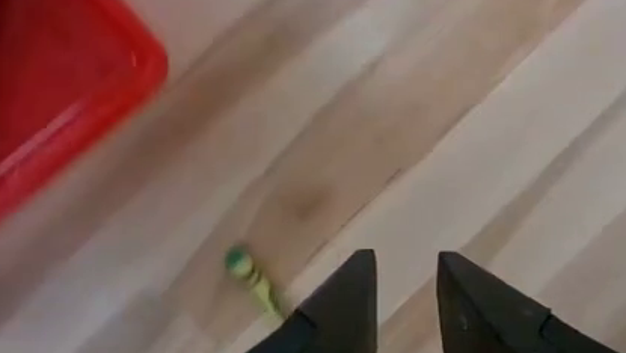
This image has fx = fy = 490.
Prompt: Give me the range from the camera to the green-tipped crayon @ (249, 278). (in centimetres) Digits only.
Response: 20.1

Prompt: What's the distance from my viewpoint to the red basket @ (58, 77)? (in centimetres) Digits only.
Response: 17.3

Prompt: Say the depth of the point at (447, 107). (in centimetres) Digits only.
Response: 19.2

Prompt: Depth to the point at (260, 130), please. (in centimetres) Digits only.
Response: 18.7

